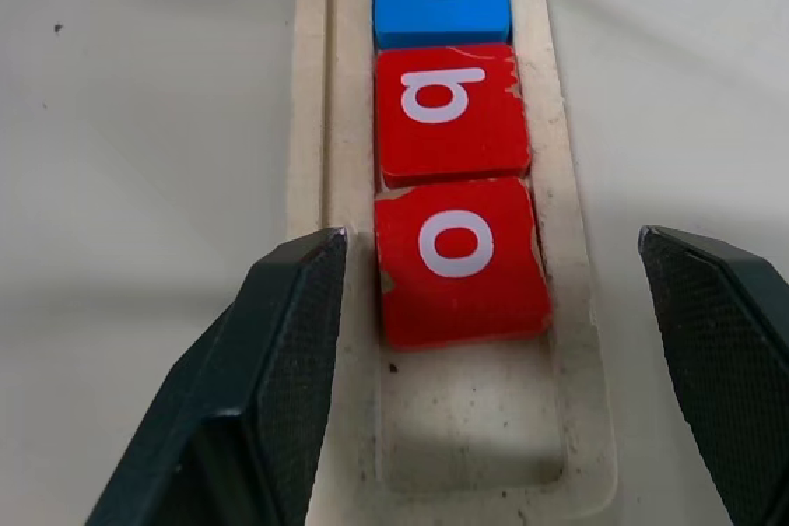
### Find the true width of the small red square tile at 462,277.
Around 1.2 inches, I'd say.

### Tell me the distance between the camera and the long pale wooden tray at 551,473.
3.8 inches or so.

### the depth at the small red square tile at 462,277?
Maybe 4.0 inches.

